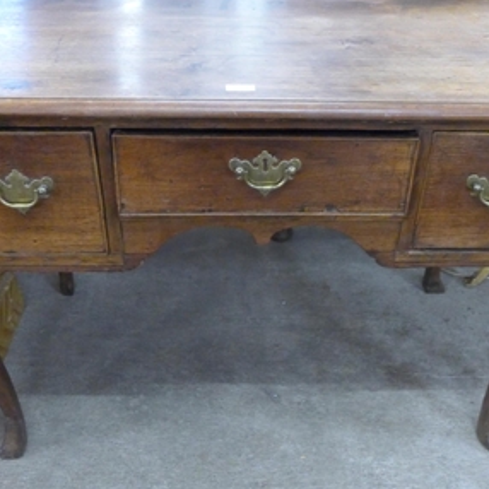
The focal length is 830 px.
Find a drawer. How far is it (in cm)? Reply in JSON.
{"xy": [262, 175], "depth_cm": 115.9}
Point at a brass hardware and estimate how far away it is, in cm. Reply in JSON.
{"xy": [265, 171], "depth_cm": 115.8}
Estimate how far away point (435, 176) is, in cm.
117.2
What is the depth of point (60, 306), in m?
1.91
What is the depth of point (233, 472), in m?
1.51
